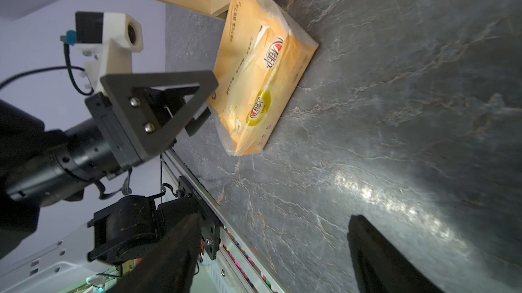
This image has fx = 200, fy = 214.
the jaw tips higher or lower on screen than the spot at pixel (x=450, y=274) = higher
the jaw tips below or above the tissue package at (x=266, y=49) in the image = below
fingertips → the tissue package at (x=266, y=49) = 0.122 metres
